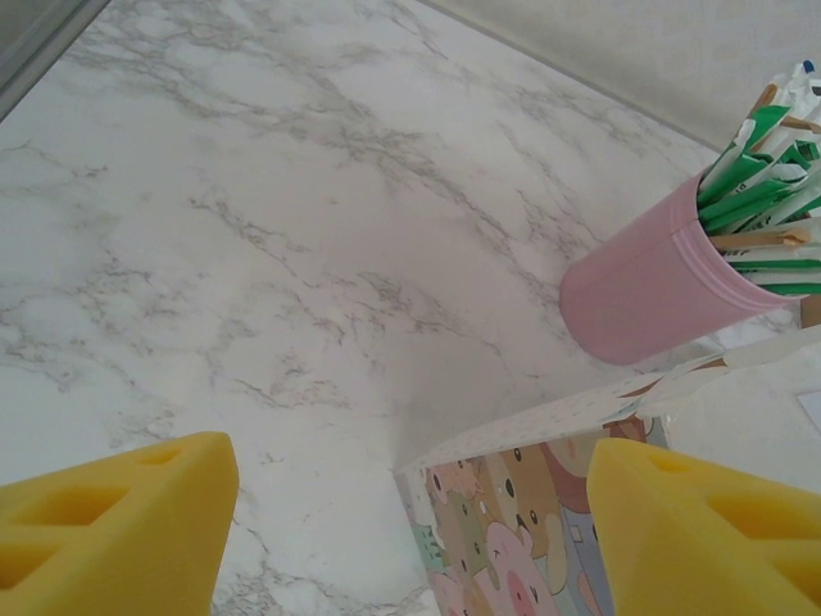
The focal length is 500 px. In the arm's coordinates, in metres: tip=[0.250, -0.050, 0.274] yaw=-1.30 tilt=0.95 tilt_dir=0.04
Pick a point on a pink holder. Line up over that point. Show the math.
Pink holder: at (654, 289)
Going straight down, the gripper lands at: (289, 501)
Error right in the image ≈ 0.227 m
Error up in the image ≈ 0.141 m
Image right, in the arm's axes = (cos(yaw), sin(yaw)) = (cos(-1.30), sin(-1.30)) = (0.267, -0.964)
Image up, in the arm's axes = (-sin(yaw), cos(yaw)) = (0.964, 0.267)
Move = error right × image right + error up × image up = 0.227 × (0.267, -0.964) + 0.141 × (0.964, 0.267) = (0.197, -0.181) m
Goal = tip + move = (0.250, -0.050) + (0.197, -0.181) = (0.447, -0.231) m
Distance to move = √(0.197² + (-0.181)²) = 0.268 m
Lined up to begin with (within 0.02 m)? 0.268 ≥ 0.02, so no
